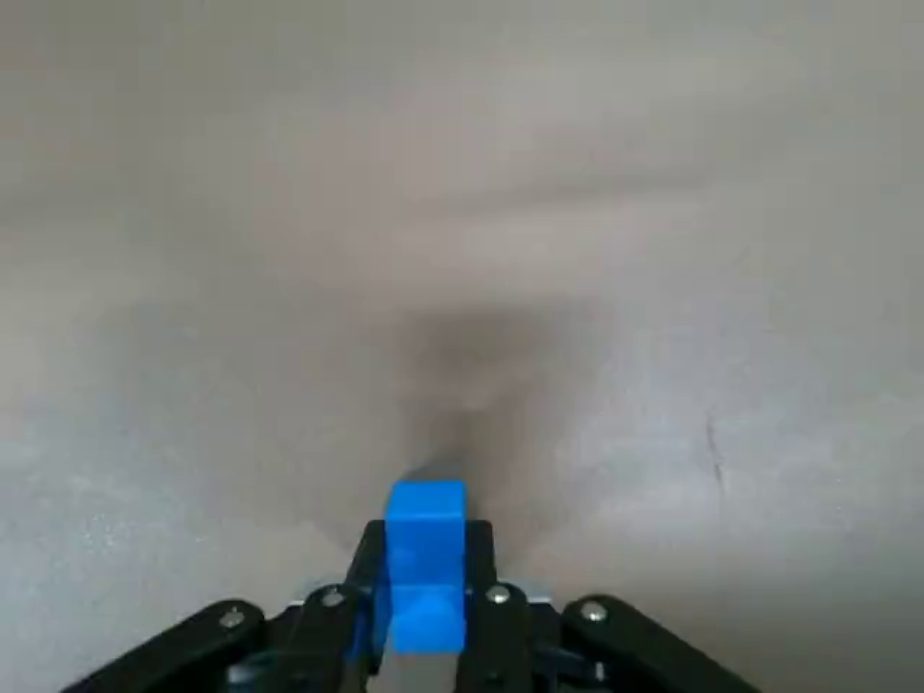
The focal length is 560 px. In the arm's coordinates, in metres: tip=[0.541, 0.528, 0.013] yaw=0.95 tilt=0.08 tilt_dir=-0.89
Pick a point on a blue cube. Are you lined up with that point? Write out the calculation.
Blue cube: pixel (426, 555)
Where the gripper would land: (433, 544)
Offset right in the picture: about 0.000 m
Offset up in the picture: about 0.009 m
Picture right, in the arm's axes = (cos(yaw), sin(yaw)) = (cos(0.95), sin(0.95)) = (0.582, 0.813)
Picture up, in the arm's axes = (-sin(yaw), cos(yaw)) = (-0.813, 0.582)
Move = offset right * picture right + offset up * picture up = 0.000 * (0.582, 0.813) + 0.009 * (-0.813, 0.582) = (-0.007, 0.005) m
Target = tip + move = (0.541, 0.528) + (-0.007, 0.005) = (0.534, 0.533) m
Length of the move = sqrt((-0.007)^2 + 0.005^2) = 0.009 m
Lined up (within 0.02 m)? 0.009 < 0.02, so yes
